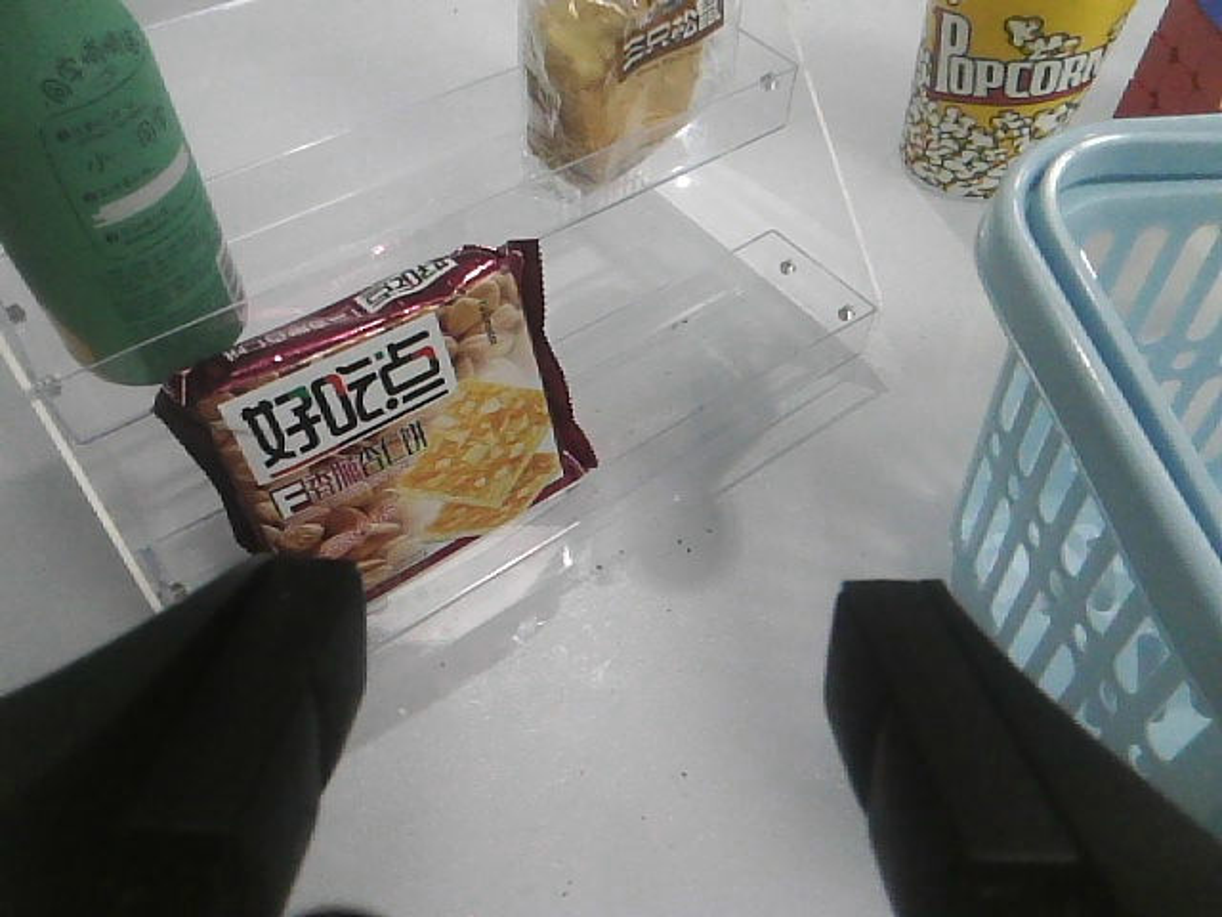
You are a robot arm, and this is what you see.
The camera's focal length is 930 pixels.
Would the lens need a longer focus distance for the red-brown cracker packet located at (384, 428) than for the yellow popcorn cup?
No

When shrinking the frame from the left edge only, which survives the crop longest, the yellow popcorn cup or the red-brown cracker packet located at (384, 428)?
The yellow popcorn cup

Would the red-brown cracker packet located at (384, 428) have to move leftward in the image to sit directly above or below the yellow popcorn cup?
No

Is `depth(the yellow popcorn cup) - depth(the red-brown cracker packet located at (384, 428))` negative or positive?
Positive

